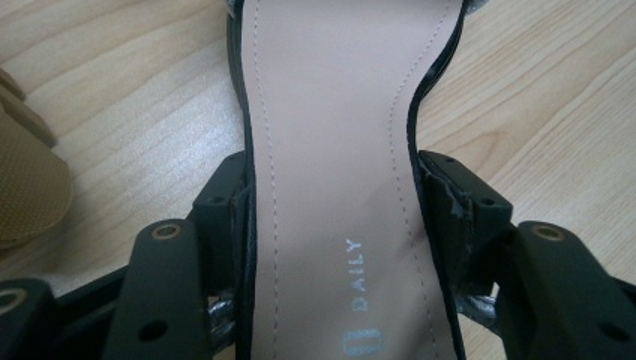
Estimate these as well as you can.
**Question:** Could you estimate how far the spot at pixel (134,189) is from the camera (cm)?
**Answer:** 11.7 centimeters

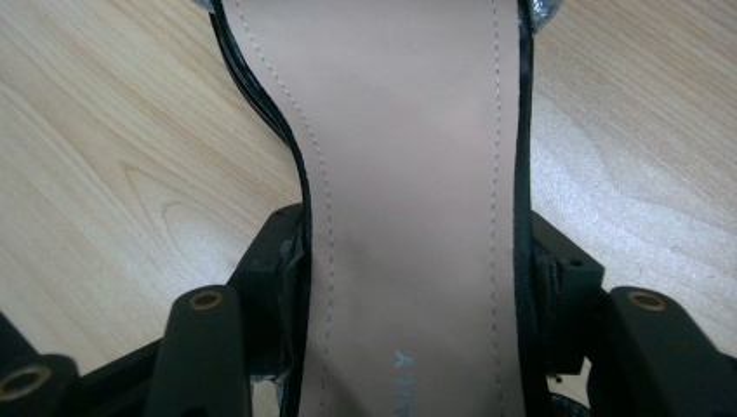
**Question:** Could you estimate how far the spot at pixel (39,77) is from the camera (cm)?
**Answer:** 18.8 centimeters

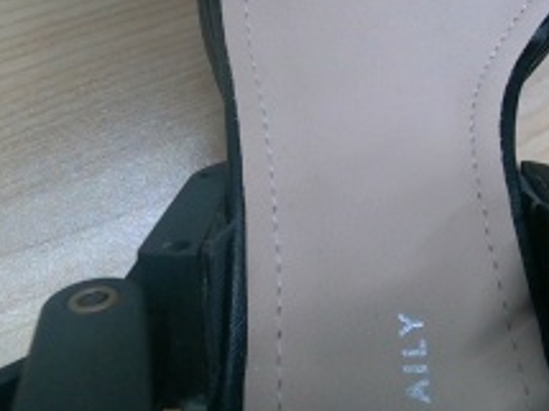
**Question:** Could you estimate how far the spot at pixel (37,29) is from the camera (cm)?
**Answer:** 15.9 centimeters

